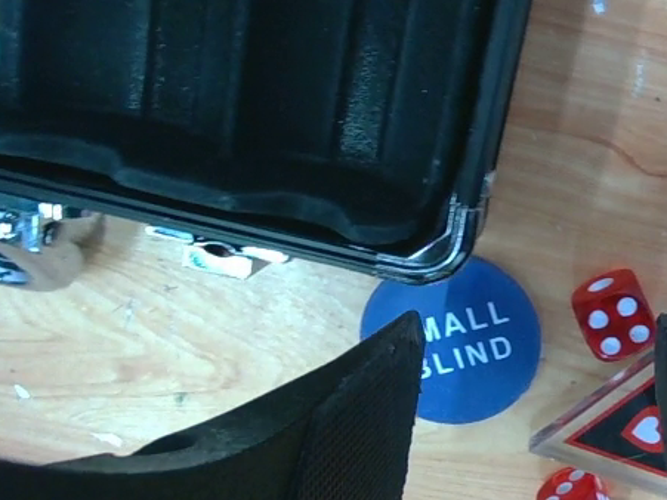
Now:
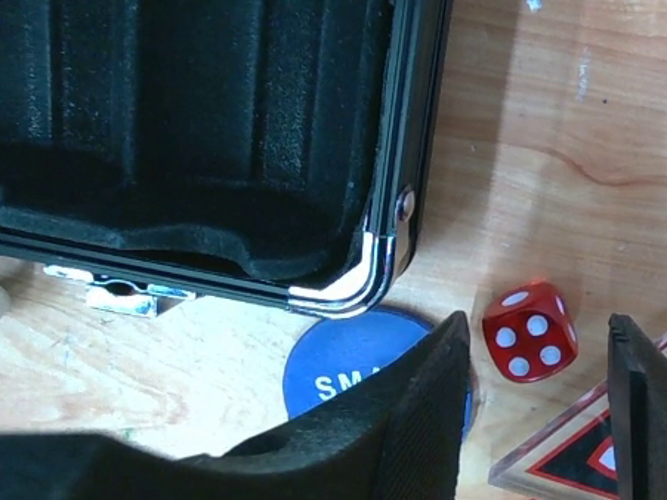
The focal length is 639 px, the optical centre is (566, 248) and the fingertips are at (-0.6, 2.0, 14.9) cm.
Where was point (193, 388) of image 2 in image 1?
[248, 355]
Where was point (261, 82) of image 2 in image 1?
[346, 66]
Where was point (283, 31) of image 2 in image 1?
[370, 20]
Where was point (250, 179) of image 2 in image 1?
[329, 156]
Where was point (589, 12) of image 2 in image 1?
[648, 18]
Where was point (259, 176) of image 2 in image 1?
[336, 154]
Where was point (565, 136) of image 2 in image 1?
[620, 130]
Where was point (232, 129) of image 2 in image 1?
[317, 108]
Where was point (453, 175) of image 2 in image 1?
[512, 160]
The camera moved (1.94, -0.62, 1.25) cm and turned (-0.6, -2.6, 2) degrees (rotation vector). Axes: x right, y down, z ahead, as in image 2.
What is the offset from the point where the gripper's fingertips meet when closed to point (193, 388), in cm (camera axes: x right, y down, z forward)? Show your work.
Same point in image 1: (248, 355)
Lens distortion: small
Without the rotation = (248, 355) rotated by (0.6, 2.6, -2) degrees = (288, 356)
Shift in x = 288 - 193 = 95 px
Pixels from centre = 288 - 566 = -278 px
Depth = (focal length * move right - pixels from centre * move ahead) / shift = (639 * 1.94 - (-278) * 1.25) / 95 = (1239.66 - (-347.5)) / 95 = 1587.16 / 95 = 16.7 cm
Right of the camera ≈ -9.9 cm
Down from the camera ≈ 3.7 cm
Offset = (right, down, depth) - fingertips = (-9.9, 3.7, 16.7) - (-0.6, 2.0, 14.9) = (-9.3, 1.7, 1.8) cm
Between the fingers? no
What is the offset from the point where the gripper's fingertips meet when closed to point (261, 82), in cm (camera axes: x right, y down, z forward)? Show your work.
Same point in image 1: (346, 66)
Lens distortion: small
Without the rotation = (346, 66) rotated by (0.6, 2.6, -2) degrees = (371, 69)
Shift in x = 371 - 261 = 110 px
Pixels from centre = 371 - 566 = -195 px
Depth = (focal length * move right - pixels from centre * move ahead) / shift = (639 * 1.94 - (-195) * 1.25) / 110 = (1239.66 - (-243.75)) / 110 = 1483.41 / 110 = 13.5 cm
Right of the camera = (x - centre x) * depth / focal length = (261 - 566) * 13.5 / 639 = -6.4 cm
Down from the camera = (y - centre y) * depth / focal length = (82 - 248) * 13.5 / 639 = -3.5 cm
Offset = (right, down, depth) - fingertips = (-6.4, -3.5, 13.5) - (-0.6, 2.0, 14.9) = (-5.8, -5.5, -1.4) cm
Between the fingers? no
